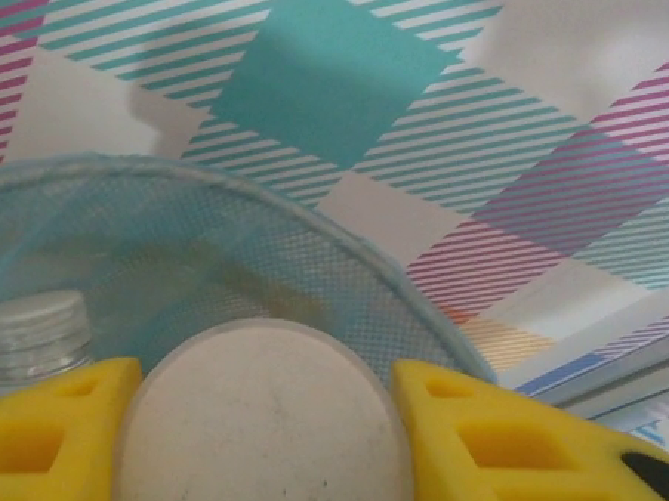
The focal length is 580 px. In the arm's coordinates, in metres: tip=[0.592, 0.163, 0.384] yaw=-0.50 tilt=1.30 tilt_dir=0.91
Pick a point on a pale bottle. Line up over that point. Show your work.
Pale bottle: pixel (261, 410)
Spot straight below the gripper: (262, 392)
Gap right in the picture ≈ -0.007 m
Gap up in the picture ≈ -0.010 m
Picture right, in the arm's axes = (cos(yaw), sin(yaw)) = (cos(-0.50), sin(-0.50)) = (0.878, -0.479)
Picture up, in the arm's axes = (-sin(yaw), cos(yaw)) = (0.479, 0.878)
Move = gap right * picture right + gap up * picture up = -0.007 * (0.878, -0.479) + (-0.010) * (0.479, 0.878) = (-0.011, -0.005) m
New position = tip + move = (0.592, 0.163) + (-0.011, -0.005) = (0.581, 0.158) m
Distance to move = sqrt((-0.011)^2 + (-0.005)^2) = 0.012 m
Lined up already (within 0.02 m)? 0.012 < 0.02, so yes
